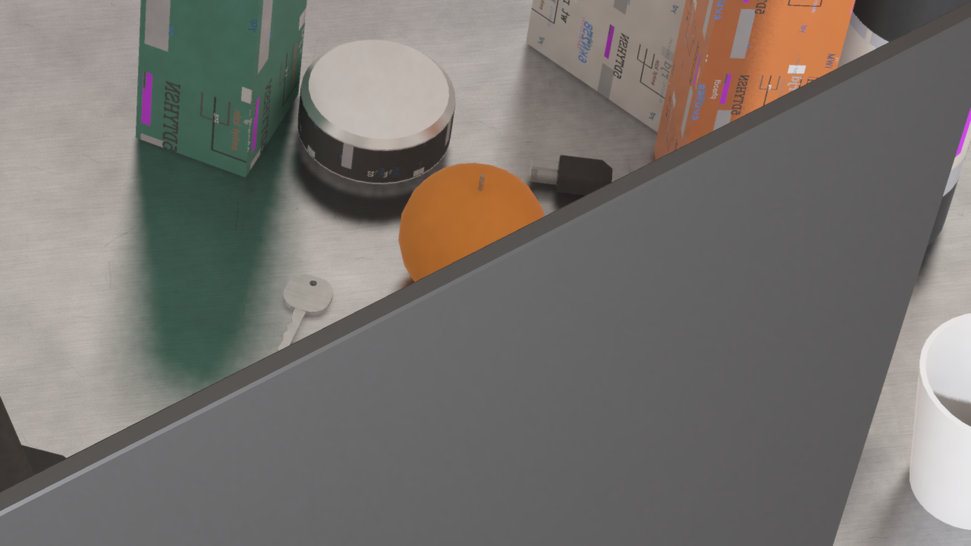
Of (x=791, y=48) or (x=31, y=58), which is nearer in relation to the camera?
(x=791, y=48)

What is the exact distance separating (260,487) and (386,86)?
2.303 ft

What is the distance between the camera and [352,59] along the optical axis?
5.681 ft

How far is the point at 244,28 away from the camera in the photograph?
1.631 metres

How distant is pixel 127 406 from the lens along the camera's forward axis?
62.80 inches

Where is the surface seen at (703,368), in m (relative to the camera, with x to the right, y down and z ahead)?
(0.083, 0.037, 1.197)

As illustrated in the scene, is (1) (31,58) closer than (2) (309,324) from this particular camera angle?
No

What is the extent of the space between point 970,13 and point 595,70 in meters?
0.636

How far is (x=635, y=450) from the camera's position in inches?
47.48

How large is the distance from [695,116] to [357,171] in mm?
192

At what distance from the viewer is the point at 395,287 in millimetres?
1670

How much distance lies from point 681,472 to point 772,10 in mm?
409

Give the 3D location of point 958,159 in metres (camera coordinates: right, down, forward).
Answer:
(0.254, -0.061, 1.687)

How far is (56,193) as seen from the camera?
168.8 cm

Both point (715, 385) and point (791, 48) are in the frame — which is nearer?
point (715, 385)

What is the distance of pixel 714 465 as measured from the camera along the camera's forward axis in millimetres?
1263

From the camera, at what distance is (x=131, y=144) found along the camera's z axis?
5.638ft
